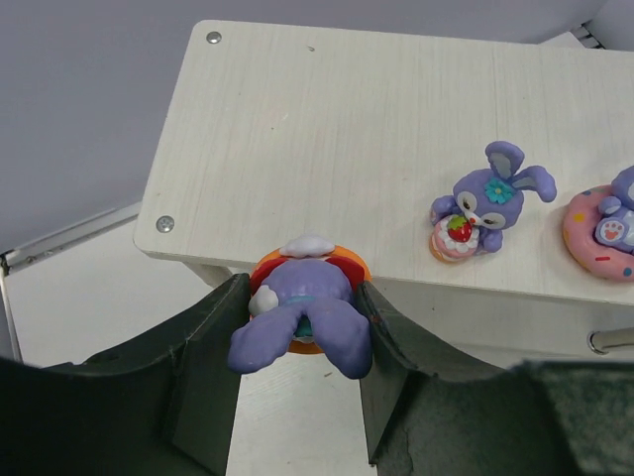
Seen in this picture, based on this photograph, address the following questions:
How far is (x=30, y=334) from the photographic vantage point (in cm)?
57.5

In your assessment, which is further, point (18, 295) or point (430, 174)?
point (18, 295)

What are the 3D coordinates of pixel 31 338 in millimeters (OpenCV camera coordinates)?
(-423, 143, 573)

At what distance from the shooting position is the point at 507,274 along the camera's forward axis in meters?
0.238

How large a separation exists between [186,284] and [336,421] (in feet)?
0.975

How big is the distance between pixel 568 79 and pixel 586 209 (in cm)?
11.9

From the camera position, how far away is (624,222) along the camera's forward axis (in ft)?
0.696

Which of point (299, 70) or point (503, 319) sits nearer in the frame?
point (299, 70)

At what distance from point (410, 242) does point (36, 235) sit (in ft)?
2.093

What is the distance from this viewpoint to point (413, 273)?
0.785 feet

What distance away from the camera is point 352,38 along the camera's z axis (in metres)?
0.303

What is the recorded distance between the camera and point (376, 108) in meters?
0.280

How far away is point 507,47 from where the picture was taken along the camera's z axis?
0.297m

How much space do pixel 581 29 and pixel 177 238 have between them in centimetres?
91.2

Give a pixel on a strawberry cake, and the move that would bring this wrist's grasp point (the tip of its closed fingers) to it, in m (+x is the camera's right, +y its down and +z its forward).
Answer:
(456, 238), offset (0.085, -0.019, 0.071)

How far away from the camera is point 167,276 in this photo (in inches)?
23.66

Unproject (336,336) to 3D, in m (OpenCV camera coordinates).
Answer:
(0.006, 0.025, 0.102)

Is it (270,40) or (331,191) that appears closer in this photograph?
(331,191)
